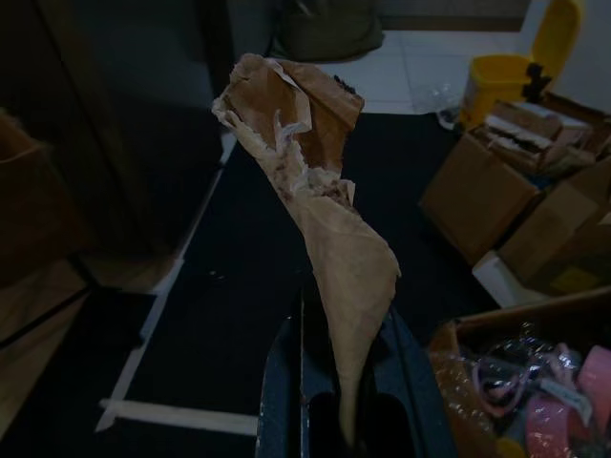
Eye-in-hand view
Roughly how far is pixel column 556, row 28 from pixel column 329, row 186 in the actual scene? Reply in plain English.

The Euclidean distance from pixel column 556, row 28 to pixel column 329, row 186 measures 58.5 inches.

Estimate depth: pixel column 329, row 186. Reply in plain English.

The distance between the lens and pixel column 329, row 186 is 3.7 inches.

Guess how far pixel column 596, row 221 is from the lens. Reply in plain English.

From the lens, pixel column 596, row 221 is about 29.0 inches away.

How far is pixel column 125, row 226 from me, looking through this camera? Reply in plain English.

Pixel column 125, row 226 sits 39.1 inches from the camera.

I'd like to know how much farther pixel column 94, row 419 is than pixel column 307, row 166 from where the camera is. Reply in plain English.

The front-to-back separation from pixel column 307, row 166 back to pixel column 94, row 419 is 28.0 inches.

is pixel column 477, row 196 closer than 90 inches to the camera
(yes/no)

Yes.

